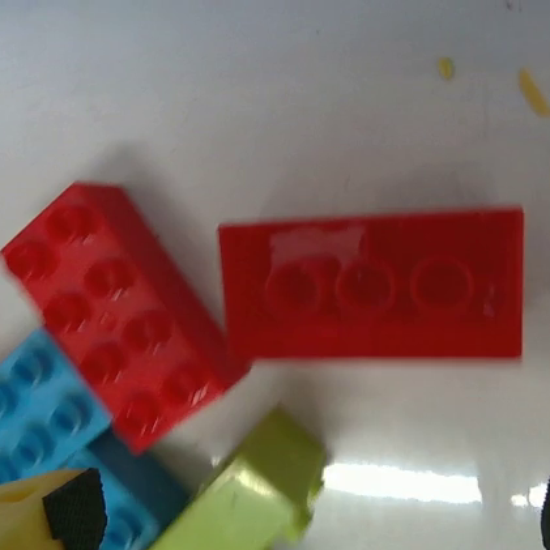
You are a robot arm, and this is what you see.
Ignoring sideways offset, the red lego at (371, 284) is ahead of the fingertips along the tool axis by 0.032 m.
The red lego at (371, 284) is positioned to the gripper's right.
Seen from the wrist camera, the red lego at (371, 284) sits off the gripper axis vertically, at 0.029 m up.
